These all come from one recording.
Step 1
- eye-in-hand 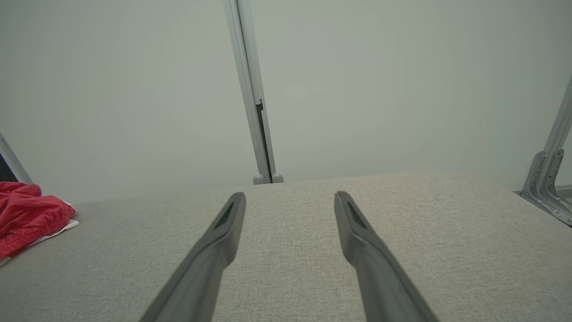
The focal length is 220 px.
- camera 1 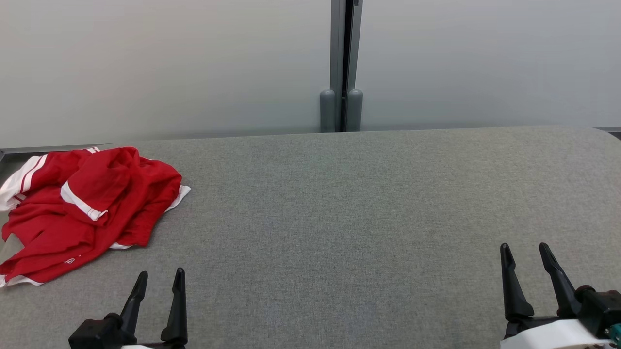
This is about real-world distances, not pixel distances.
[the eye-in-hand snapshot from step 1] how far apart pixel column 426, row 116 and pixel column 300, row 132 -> approx. 0.412 meters
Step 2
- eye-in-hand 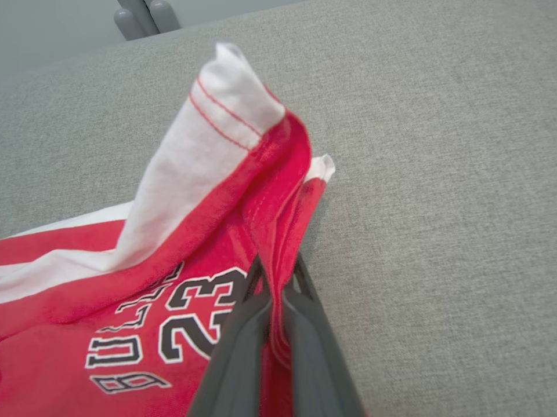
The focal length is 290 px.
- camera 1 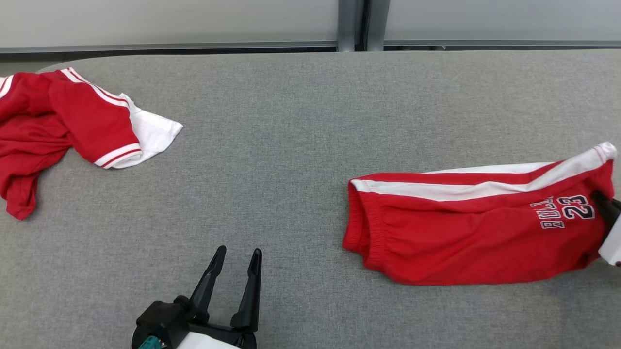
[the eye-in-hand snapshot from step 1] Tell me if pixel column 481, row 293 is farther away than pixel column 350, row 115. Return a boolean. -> false
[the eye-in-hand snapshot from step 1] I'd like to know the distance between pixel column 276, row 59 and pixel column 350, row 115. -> approx. 0.290 meters
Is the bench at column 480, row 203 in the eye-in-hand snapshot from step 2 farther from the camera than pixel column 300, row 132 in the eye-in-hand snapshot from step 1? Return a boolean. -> false
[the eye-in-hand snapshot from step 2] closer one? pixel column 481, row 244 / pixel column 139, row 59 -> pixel column 481, row 244
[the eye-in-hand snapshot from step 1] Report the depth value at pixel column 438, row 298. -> approx. 0.209 meters
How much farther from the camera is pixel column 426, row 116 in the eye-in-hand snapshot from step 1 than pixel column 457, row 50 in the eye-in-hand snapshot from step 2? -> 0.493 meters
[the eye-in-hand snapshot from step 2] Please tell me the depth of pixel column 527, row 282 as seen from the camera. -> approx. 0.136 meters
